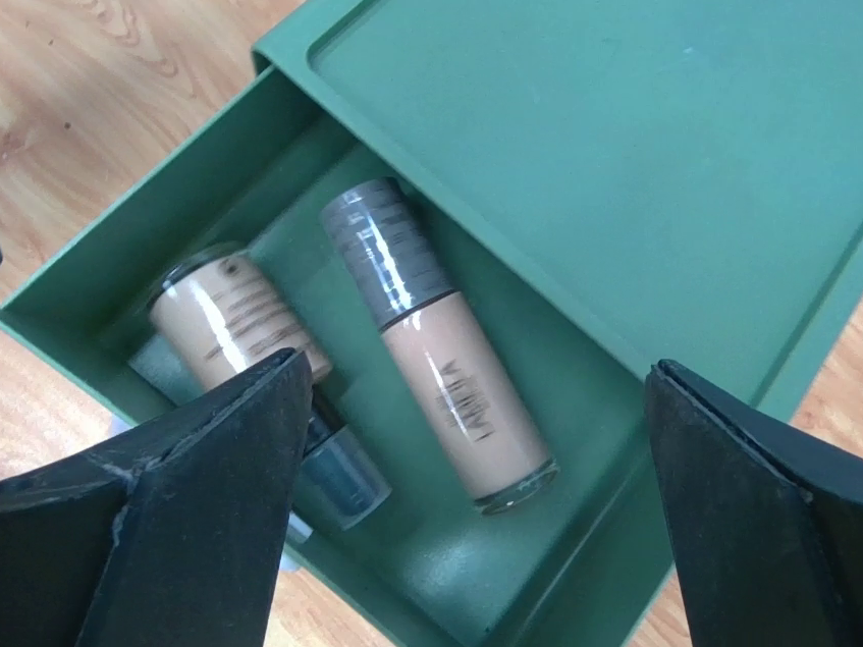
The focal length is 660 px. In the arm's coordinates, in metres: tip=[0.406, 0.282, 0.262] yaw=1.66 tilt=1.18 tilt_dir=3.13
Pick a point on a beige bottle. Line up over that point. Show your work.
Beige bottle: pixel (434, 336)
Where the gripper would land: (429, 406)
Offset right in the image ≈ 0.001 m
Offset up in the image ≈ 0.022 m
Image right, in the arm's axes = (cos(yaw), sin(yaw)) = (cos(1.66), sin(1.66)) = (-0.089, 0.996)
Image up, in the arm's axes = (-sin(yaw), cos(yaw)) = (-0.996, -0.089)
Move = offset right × image right + offset up × image up = 0.001 × (-0.089, 0.996) + 0.022 × (-0.996, -0.089) = (-0.022, -0.001) m
Goal = tip + move = (0.406, 0.282) + (-0.022, -0.001) = (0.384, 0.281) m
Distance to move = √((-0.022)² + (-0.001)²) = 0.022 m
Lined up before moving (within 0.02 m)? 0.022 ≥ 0.02, so no
